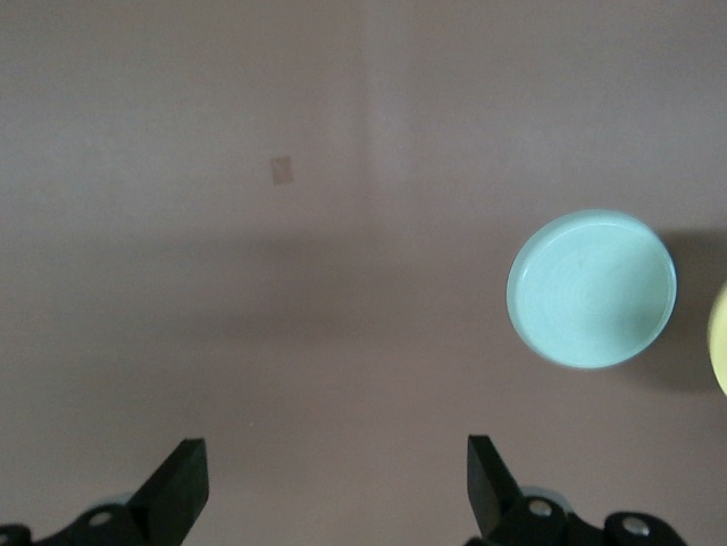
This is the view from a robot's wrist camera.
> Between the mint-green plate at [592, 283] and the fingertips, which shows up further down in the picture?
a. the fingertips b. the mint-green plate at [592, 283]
a
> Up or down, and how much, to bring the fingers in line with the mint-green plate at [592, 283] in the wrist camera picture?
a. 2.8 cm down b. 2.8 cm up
b
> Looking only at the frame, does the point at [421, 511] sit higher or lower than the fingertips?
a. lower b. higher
a
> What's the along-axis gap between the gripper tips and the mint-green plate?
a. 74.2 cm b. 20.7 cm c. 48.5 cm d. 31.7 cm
d
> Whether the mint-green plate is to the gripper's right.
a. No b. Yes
b
